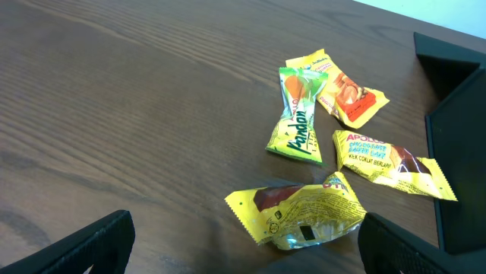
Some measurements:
Q: check: width of the yellow snack packet @ (298, 216) < 11 cm? (yes/no)
A: Yes
Q: i need the depth for the yellow snack packet @ (298, 216)
[centimetres]
A: 18.1 cm
Q: Give me a length estimate for the yellow snack packet @ (298, 216). [centimetres]
A: 8.9 cm
